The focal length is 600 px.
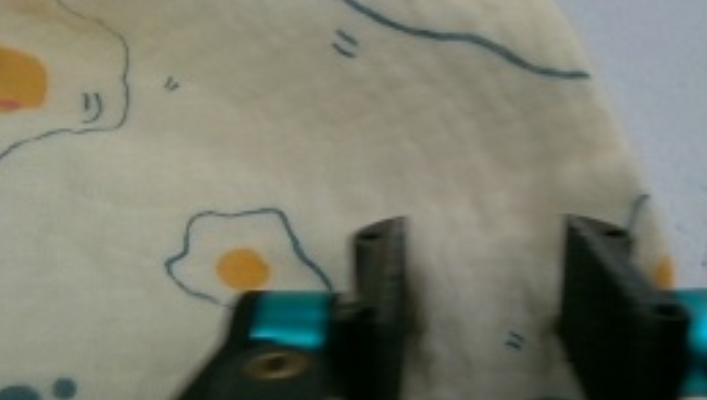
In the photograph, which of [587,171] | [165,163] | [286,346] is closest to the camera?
[286,346]

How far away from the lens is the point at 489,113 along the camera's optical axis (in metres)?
0.110

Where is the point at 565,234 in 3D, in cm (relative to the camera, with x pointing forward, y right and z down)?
(9.3, 3.5, 0.6)

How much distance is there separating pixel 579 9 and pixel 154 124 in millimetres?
99

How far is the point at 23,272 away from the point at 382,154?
67 mm

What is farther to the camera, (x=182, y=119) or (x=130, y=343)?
(x=182, y=119)

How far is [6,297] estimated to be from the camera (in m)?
0.109

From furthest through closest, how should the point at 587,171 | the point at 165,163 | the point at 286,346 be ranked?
1. the point at 165,163
2. the point at 587,171
3. the point at 286,346

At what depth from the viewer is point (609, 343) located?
7.7cm

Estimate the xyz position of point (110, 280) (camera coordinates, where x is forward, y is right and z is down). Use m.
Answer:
(0.109, -0.042, 0.014)

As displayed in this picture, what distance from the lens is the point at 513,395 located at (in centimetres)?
8.9

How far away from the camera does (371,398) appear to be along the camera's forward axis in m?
0.073

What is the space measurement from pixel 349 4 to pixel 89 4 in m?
0.059

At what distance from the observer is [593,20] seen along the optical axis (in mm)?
138

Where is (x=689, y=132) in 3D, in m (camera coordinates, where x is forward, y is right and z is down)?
(0.120, 0.071, -0.014)

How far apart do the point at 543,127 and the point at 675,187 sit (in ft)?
0.106

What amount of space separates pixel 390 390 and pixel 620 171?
0.181ft

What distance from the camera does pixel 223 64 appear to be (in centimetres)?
13.0

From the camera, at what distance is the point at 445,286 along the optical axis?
9.7 cm

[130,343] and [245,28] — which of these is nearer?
[130,343]

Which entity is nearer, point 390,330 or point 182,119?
point 390,330

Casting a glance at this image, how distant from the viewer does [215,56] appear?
131 millimetres
